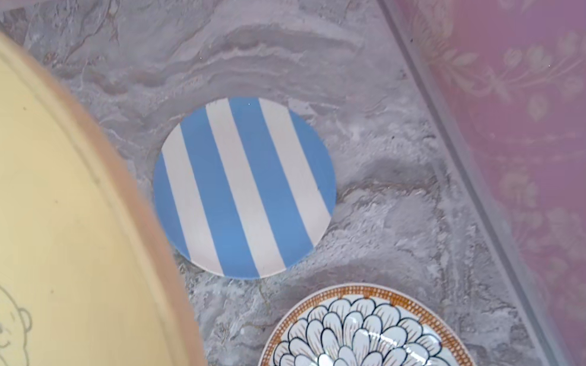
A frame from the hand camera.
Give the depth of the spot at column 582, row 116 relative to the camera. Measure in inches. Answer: 17.1 inches.
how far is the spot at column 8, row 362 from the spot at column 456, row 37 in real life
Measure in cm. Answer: 56.5 centimetres.
